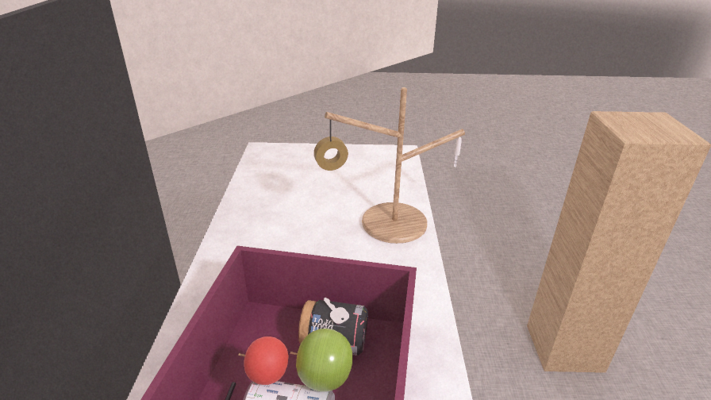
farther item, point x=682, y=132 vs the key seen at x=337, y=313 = Point x=682, y=132
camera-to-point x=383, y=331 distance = 787 mm
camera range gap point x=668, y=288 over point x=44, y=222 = 1200 mm
